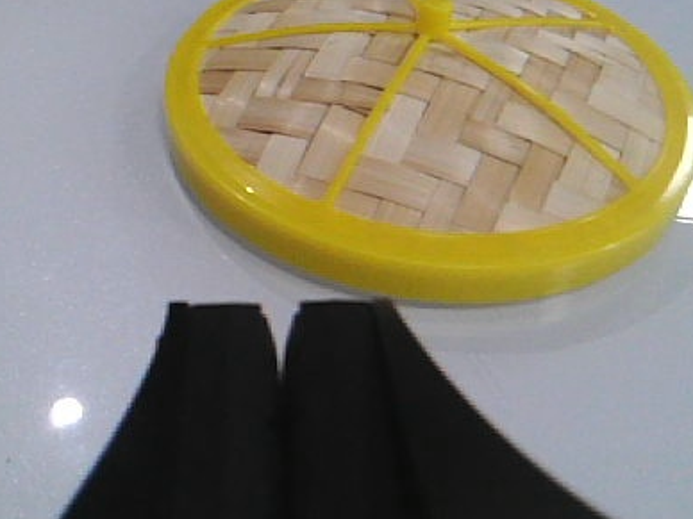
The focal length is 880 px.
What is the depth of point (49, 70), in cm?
39.9
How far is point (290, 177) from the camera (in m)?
0.312
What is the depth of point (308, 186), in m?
0.308
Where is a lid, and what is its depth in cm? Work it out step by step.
Location: (422, 129)
Endpoints: (167, 85), (692, 173)
Span in the image = √((692 − 167)² + (173 − 85)²) = 532 px
Physical span ≈ 20.3 cm
Distance = focal length × physical span / span in the image = 880 × 20.3 / 532 = 33.6 cm
